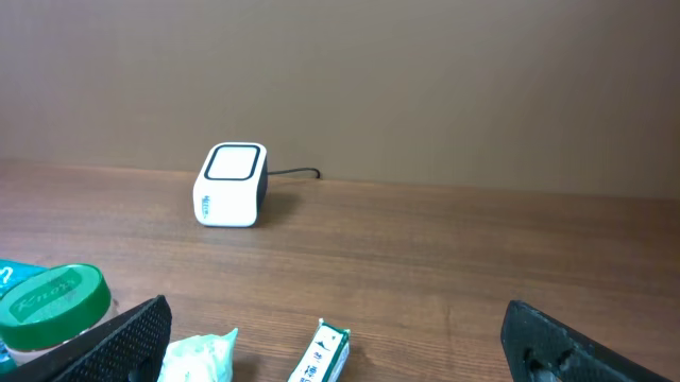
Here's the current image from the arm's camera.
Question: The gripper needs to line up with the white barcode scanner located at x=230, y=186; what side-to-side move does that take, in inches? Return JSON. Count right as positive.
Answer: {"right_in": -5.9}

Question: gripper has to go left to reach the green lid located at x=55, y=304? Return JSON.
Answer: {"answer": true}

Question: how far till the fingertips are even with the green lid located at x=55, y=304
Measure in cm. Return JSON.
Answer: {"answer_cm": 11.2}

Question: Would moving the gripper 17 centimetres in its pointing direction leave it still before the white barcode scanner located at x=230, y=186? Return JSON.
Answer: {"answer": true}

